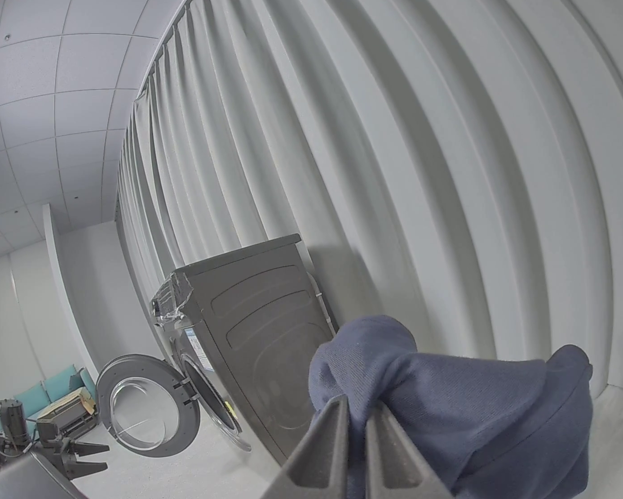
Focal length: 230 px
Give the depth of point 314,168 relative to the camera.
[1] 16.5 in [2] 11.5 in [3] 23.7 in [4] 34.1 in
[4] 34.1 in
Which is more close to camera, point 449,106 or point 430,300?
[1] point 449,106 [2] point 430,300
[1] point 449,106
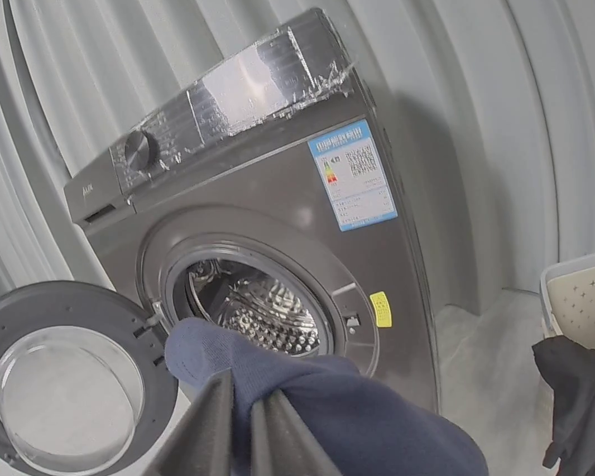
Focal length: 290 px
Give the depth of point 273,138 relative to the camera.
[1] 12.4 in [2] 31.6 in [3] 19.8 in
[1] 12.4 in
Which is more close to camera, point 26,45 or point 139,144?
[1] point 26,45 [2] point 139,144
[2] point 139,144
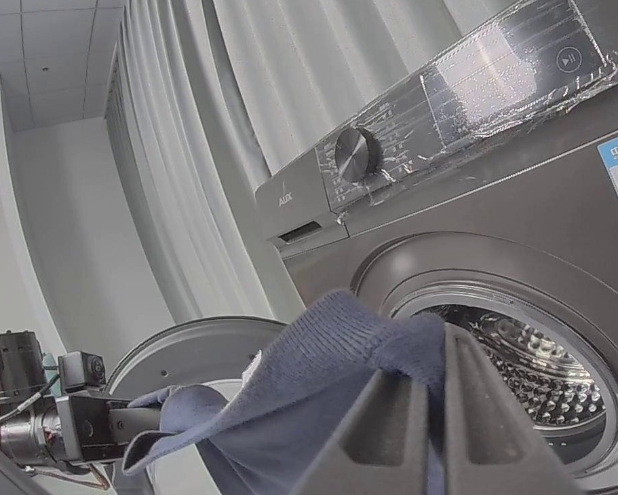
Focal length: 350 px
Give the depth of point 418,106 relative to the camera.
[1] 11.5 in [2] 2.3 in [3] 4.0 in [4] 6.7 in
[1] 11.5 in
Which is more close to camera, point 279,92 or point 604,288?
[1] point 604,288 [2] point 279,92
[1] point 604,288
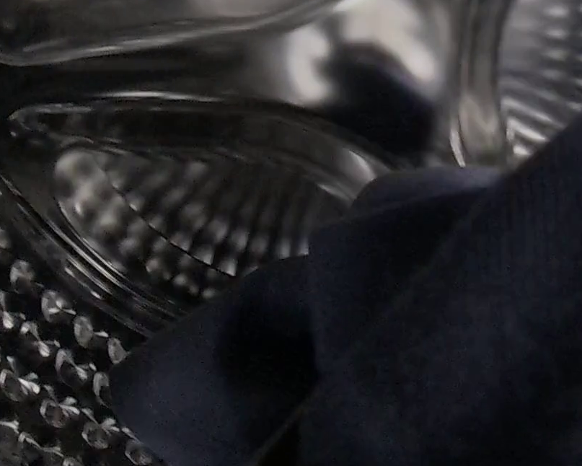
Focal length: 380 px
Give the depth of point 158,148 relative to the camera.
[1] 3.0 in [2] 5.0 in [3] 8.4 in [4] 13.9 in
[3] 8.4 in
